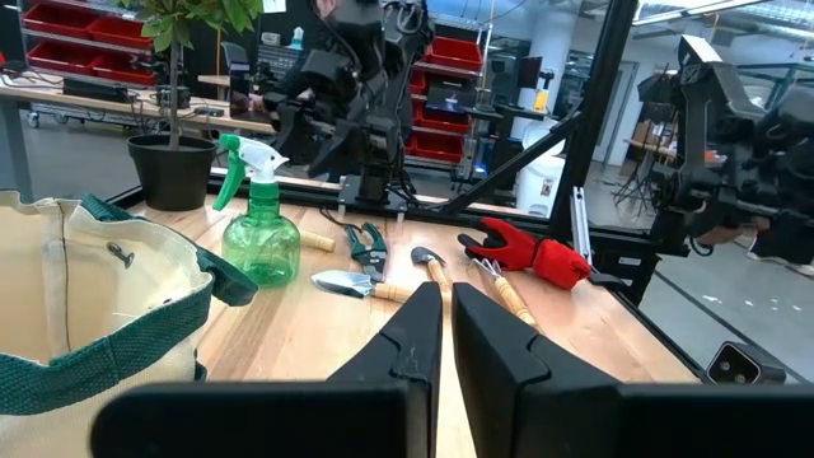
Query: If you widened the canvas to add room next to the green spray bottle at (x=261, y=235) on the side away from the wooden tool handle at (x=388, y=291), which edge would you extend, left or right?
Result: left
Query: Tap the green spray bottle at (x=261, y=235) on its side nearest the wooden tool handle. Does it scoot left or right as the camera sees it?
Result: left
